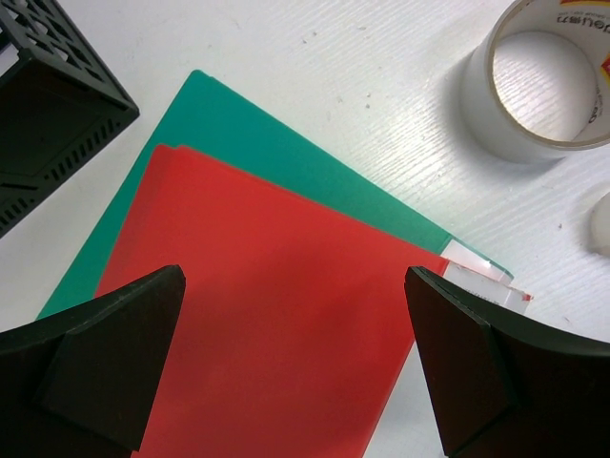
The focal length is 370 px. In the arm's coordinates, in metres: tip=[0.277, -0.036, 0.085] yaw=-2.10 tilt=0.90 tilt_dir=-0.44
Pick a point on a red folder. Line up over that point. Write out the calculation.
Red folder: pixel (291, 345)
Spot straight below the gripper: (313, 262)
Error right in the picture ≈ -0.014 m
Error up in the picture ≈ -0.050 m
Picture right, in the arm's axes = (cos(yaw), sin(yaw)) = (cos(-2.10), sin(-2.10)) = (-0.505, -0.863)
Picture up, in the arm's axes = (-sin(yaw), cos(yaw)) = (0.863, -0.505)
Move = error right × picture right + error up × picture up = -0.014 × (-0.505, -0.863) + (-0.050) × (0.863, -0.505) = (-0.036, 0.037) m
Target = tip + move = (0.277, -0.036) + (-0.036, 0.037) = (0.241, 0.001) m
Distance to move = √((-0.036)² + 0.037²) = 0.052 m
Lined up before moving (within 0.02 m)? 0.052 ≥ 0.02, so no
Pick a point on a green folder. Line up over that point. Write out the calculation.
Green folder: pixel (208, 118)
Spot straight below the gripper: (313, 262)
Error right in the picture ≈ -0.071 m
Error up in the picture ≈ 0.094 m
Picture right, in the arm's axes = (cos(yaw), sin(yaw)) = (cos(-2.10), sin(-2.10)) = (-0.505, -0.863)
Picture up, in the arm's axes = (-sin(yaw), cos(yaw)) = (0.863, -0.505)
Move = error right × picture right + error up × picture up = -0.071 × (-0.505, -0.863) + 0.094 × (0.863, -0.505) = (0.117, 0.014) m
Target = tip + move = (0.277, -0.036) + (0.117, 0.014) = (0.394, -0.022) m
Distance to move = √(0.117² + 0.014²) = 0.118 m
Lined up before moving (within 0.02 m)? 0.118 ≥ 0.02, so no
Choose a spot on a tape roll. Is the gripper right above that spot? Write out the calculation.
Tape roll: pixel (579, 21)
Spot straight below the gripper: (313, 262)
Error right in the picture ≈ 0.149 m
Error up in the picture ≈ 0.133 m
Picture right, in the arm's axes = (cos(yaw), sin(yaw)) = (cos(-2.10), sin(-2.10)) = (-0.505, -0.863)
Picture up, in the arm's axes = (-sin(yaw), cos(yaw)) = (0.863, -0.505)
Move = error right × picture right + error up × picture up = 0.149 × (-0.505, -0.863) + 0.133 × (0.863, -0.505) = (0.040, -0.196) m
Target = tip + move = (0.277, -0.036) + (0.040, -0.196) = (0.317, -0.232) m
Distance to move = √(0.040² + (-0.196)²) = 0.200 m
Lined up (within 0.02 m)? 0.200 ≥ 0.02, so no
